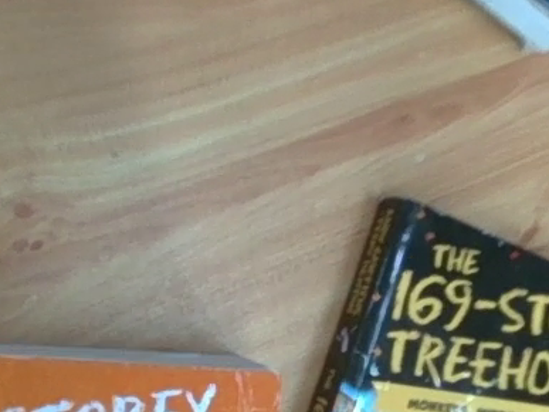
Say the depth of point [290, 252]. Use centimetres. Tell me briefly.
About 32.7 cm.
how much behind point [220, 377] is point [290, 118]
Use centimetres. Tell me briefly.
Something like 4.8 cm.
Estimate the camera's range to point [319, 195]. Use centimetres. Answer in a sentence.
Point [319, 195] sits about 33.2 cm away.
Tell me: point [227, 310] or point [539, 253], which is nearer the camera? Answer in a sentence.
It looks like point [227, 310] is nearer.
